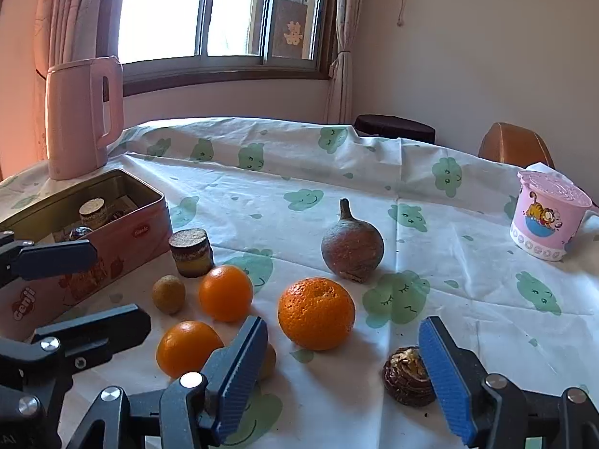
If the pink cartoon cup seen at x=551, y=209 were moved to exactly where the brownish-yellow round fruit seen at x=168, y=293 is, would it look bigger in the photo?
Yes
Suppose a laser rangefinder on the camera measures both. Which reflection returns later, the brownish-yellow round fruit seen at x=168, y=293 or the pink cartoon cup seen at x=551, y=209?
The pink cartoon cup
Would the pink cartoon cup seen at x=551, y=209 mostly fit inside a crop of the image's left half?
No
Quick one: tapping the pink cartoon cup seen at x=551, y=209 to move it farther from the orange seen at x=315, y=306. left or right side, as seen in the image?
Left
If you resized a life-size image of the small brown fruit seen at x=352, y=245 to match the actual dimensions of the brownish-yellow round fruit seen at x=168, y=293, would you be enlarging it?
No
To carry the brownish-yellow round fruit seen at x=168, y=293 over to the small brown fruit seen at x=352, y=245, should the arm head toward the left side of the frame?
No
